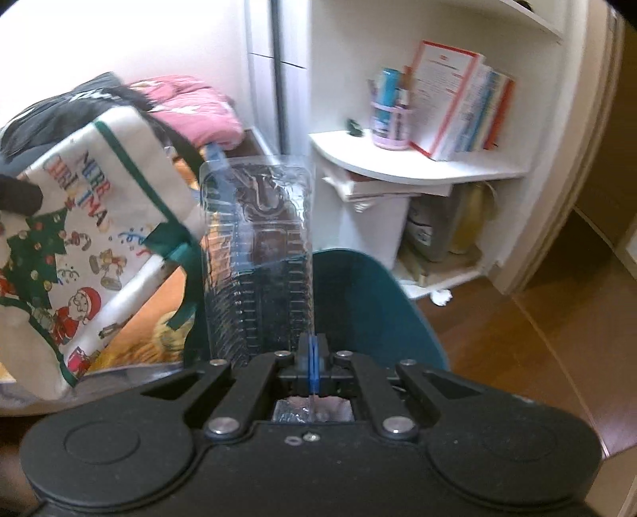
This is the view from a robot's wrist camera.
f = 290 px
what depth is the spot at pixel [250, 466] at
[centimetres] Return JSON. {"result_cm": 4.5}
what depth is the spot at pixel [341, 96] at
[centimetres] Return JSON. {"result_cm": 61.3}
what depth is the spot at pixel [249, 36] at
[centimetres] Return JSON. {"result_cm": 109.0}
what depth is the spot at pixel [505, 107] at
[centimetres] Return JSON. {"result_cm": 56.8}
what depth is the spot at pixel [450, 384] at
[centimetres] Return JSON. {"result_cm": 7.8}
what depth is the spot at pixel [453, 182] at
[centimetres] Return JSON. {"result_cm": 55.1}
